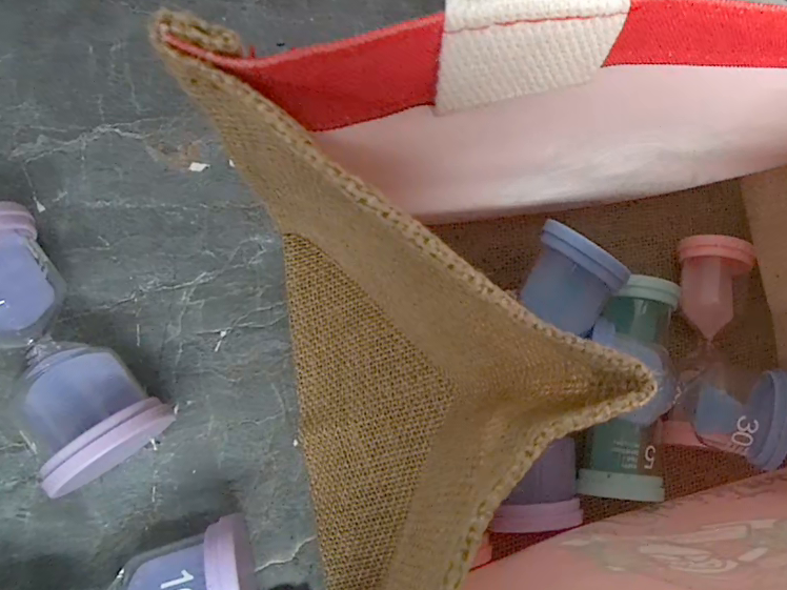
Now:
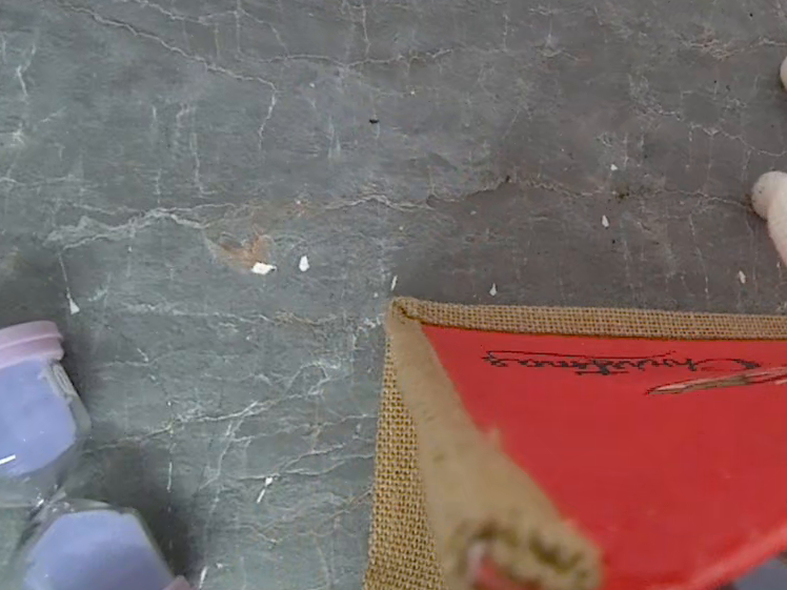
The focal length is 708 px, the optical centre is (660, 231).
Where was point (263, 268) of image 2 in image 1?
[198, 166]
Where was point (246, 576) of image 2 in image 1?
[213, 410]
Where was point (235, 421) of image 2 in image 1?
[188, 288]
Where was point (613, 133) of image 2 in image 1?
hidden
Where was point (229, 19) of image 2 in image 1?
out of view
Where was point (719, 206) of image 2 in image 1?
hidden
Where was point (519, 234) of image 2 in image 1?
hidden
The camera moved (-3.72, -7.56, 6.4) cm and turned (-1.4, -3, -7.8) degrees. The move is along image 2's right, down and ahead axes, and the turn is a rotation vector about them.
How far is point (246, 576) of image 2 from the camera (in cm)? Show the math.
In image 1: (213, 410)
Lens distortion: small, but non-square pixels can throw off triangulation
Estimated depth ~ 25.0 cm
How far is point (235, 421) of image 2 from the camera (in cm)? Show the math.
In image 1: (188, 288)
Lens distortion: small, but non-square pixels can throw off triangulation
Estimated depth ~ 25.6 cm
